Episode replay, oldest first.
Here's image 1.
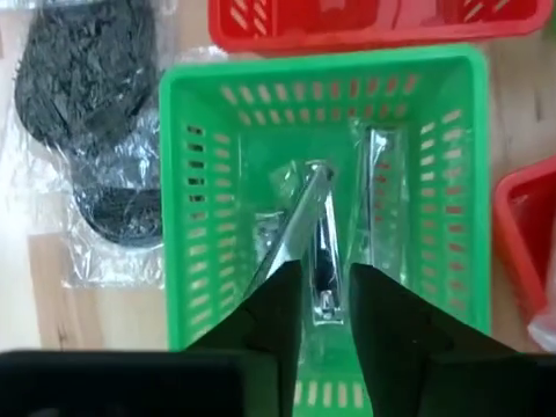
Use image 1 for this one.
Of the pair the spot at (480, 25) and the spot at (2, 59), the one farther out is the spot at (2, 59).
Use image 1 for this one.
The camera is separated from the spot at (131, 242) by 0.196 m.
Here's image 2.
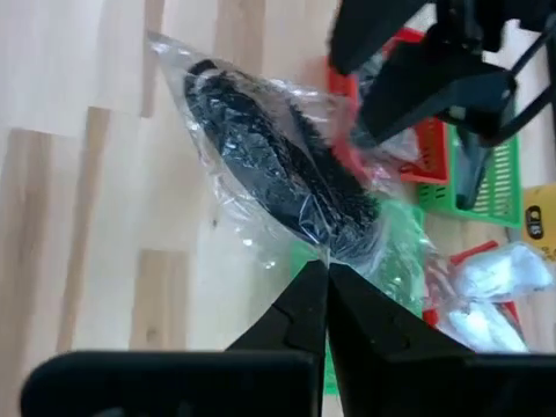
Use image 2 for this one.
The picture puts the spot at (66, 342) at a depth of 0.249 m.
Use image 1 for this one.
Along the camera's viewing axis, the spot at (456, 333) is 0.064 m out.
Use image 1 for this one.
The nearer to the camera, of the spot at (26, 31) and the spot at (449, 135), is the spot at (449, 135).
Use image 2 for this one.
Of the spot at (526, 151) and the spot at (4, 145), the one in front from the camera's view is the spot at (4, 145).
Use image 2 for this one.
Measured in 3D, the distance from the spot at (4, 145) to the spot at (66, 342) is 0.135 m.
